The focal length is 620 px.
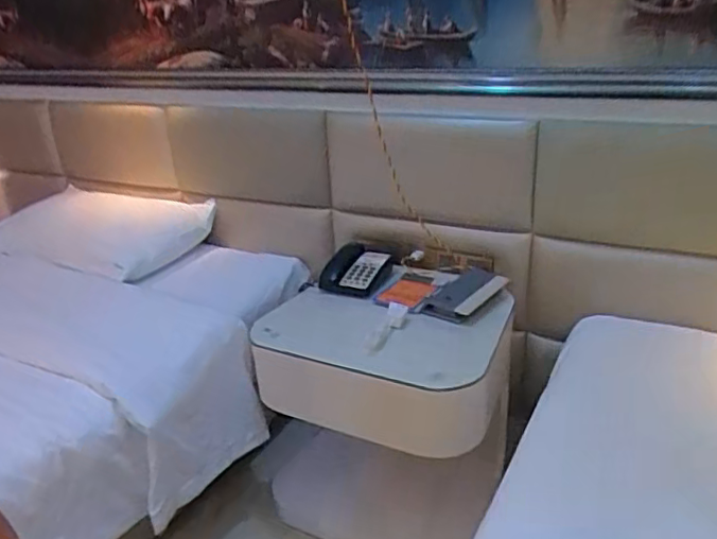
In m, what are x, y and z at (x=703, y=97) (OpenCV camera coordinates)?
(0.758, -0.378, 1.369)

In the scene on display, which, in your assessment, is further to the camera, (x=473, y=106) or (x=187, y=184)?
(x=187, y=184)

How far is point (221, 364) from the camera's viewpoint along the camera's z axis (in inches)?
60.91

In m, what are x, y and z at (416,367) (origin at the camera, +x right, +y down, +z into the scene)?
(0.128, 0.217, 1.378)

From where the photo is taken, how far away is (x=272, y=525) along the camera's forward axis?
168.7 centimetres

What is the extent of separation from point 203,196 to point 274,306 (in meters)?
0.668

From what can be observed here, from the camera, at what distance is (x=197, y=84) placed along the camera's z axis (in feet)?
6.799

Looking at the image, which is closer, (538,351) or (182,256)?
(538,351)

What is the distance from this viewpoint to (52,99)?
89.15 inches

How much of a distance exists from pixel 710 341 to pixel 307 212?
1.255 meters

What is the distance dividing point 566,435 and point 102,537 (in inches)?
37.11

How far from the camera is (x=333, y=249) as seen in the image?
215.1 cm

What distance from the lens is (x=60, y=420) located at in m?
1.278

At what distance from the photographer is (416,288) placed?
172.9 centimetres

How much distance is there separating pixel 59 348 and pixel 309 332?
2.012 feet

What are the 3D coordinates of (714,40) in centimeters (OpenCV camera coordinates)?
(73.9, -47.5, 129.5)

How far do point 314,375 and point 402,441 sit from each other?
0.808ft

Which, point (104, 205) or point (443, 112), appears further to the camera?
point (104, 205)

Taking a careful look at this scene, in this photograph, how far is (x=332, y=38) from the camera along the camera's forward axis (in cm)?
171.9

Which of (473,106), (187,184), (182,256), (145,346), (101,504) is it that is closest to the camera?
(101,504)

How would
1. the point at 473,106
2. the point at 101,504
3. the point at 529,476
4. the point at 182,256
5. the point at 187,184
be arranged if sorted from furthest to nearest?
the point at 187,184 → the point at 182,256 → the point at 473,106 → the point at 101,504 → the point at 529,476

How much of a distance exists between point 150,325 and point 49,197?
1.068 meters

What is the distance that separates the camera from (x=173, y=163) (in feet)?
7.377
